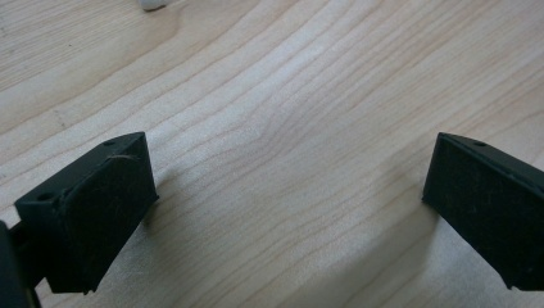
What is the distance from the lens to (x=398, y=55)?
0.121 m

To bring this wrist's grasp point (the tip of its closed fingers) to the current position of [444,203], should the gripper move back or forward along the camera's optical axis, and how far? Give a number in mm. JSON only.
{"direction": "back", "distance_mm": 27}

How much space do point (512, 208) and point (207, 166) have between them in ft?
0.287

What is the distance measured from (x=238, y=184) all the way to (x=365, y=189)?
4.6 cm

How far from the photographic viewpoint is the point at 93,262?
60mm

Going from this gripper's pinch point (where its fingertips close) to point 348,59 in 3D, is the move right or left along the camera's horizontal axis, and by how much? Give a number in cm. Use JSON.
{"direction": "right", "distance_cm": 2.8}

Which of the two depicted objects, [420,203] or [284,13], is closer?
[420,203]

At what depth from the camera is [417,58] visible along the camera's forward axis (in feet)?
0.395

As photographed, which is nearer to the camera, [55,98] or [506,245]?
[506,245]

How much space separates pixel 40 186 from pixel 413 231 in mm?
106

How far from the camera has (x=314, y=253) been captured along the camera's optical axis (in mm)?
92

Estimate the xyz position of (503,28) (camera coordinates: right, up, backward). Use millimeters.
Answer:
(106, 58, -127)

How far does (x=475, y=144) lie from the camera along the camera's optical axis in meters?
0.075

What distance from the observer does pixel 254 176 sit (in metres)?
0.101

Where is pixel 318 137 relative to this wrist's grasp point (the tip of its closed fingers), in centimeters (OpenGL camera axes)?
(1.3, 0.2, 0.1)

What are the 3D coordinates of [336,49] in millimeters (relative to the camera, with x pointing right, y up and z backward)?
(28, 46, -121)

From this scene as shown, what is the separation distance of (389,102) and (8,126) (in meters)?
0.149

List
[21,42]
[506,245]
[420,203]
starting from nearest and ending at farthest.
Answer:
[506,245] → [420,203] → [21,42]

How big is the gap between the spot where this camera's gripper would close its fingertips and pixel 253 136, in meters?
0.012

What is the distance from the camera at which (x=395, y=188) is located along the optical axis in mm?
101

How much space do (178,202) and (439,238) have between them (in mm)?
91

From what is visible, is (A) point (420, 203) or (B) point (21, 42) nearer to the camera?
(A) point (420, 203)

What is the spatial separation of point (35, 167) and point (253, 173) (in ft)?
0.261

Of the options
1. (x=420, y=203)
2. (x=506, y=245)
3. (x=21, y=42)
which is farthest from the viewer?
(x=21, y=42)

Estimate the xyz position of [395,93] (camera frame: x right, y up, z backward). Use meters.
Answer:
(0.051, 0.025, -0.114)

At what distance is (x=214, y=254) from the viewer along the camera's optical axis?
9.2cm

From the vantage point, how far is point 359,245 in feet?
0.307
